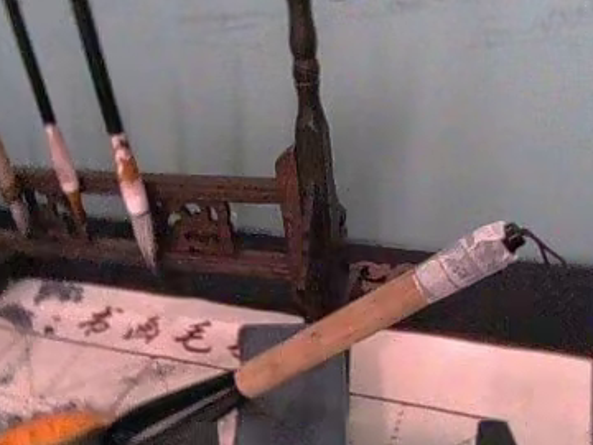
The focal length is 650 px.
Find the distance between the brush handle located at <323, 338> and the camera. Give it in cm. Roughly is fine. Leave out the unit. 23
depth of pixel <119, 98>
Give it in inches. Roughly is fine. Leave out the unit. 19
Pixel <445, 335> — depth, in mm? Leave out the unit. 367
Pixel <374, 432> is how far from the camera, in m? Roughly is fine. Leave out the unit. 0.32
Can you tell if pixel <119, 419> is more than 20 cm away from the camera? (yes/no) Yes
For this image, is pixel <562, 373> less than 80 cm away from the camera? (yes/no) Yes
